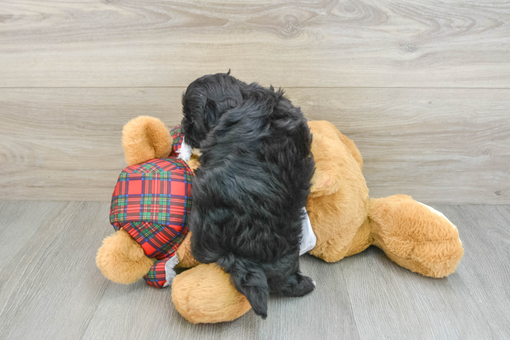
In this image, the depth of the point at column 267, row 65 is roughly 26.5 inches.
The z-distance from the camera to the brown teddy bear at pixel column 327, row 221 is 22.3 inches.
Looking through the camera, the black puppy at pixel column 249, row 184 is about 18.7 inches away.
In this image, the depth of the point at column 311, row 214 is roughly 22.5 inches.
For the point at column 223, row 87 versus the point at column 322, row 250, closer to the camera is the point at column 223, row 87.
The estimated distance from the black puppy at pixel column 249, row 184 to the brown teddy bear at pixel column 327, row 221 is 6.0 inches.
